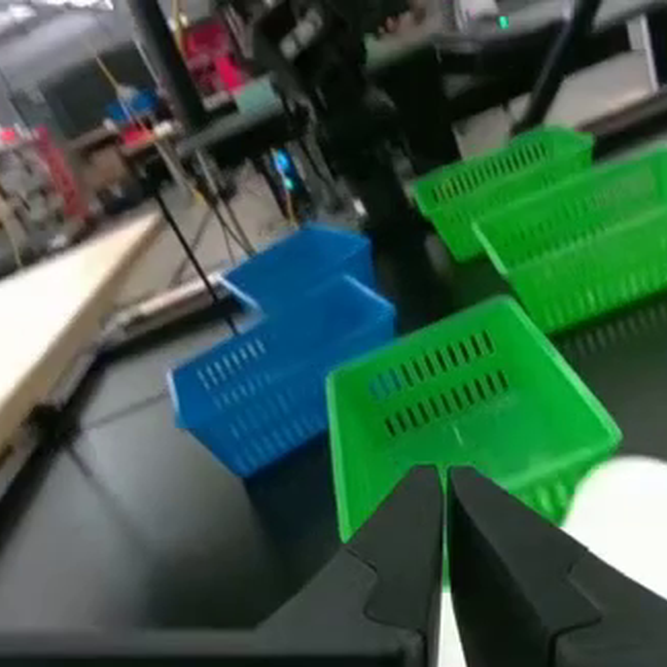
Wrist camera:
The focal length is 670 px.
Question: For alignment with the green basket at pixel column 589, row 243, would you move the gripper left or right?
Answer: Right.

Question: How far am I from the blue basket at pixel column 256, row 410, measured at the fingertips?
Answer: 37.0 centimeters.

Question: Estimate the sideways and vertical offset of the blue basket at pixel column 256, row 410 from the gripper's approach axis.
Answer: Left by 10.0 centimeters / down by 12.6 centimeters.

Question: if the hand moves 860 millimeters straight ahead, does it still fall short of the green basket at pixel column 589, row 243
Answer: No.

